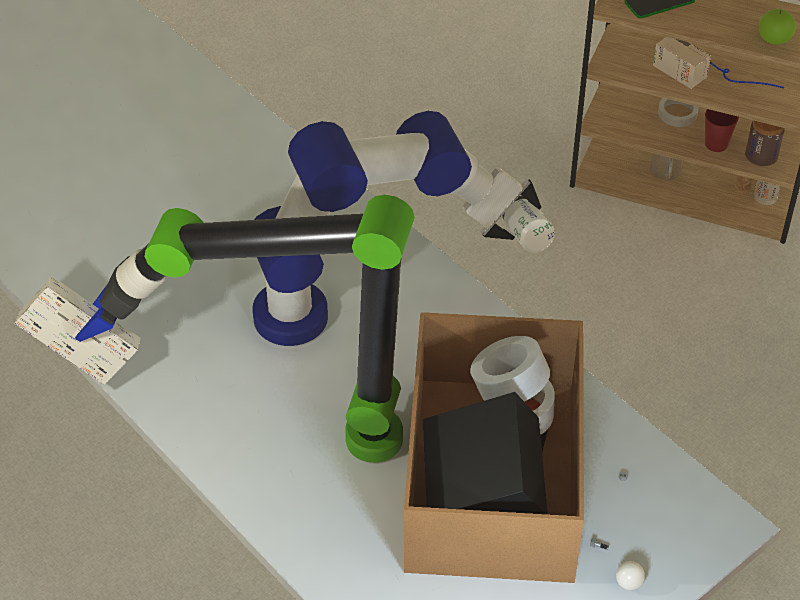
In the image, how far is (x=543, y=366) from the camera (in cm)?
253.1

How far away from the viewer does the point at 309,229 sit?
2318mm

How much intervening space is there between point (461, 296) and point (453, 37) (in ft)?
6.456

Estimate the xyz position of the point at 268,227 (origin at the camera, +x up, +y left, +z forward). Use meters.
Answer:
(0.104, 0.189, 2.354)

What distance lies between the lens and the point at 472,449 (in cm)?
245.1

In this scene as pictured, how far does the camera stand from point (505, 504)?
2.402 m

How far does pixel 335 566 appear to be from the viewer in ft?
8.218

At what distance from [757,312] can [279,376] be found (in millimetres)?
1649

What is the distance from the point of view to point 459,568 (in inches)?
97.51

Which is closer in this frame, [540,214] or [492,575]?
[492,575]

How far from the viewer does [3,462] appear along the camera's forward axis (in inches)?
145.81

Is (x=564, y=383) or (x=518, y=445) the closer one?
(x=518, y=445)

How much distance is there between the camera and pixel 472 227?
4190 millimetres

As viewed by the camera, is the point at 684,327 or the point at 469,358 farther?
the point at 684,327

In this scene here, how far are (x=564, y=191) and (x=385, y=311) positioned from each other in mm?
1973

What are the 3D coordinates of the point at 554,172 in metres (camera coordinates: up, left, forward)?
(0.337, -0.408, 4.323)

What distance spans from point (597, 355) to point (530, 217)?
1.140 m
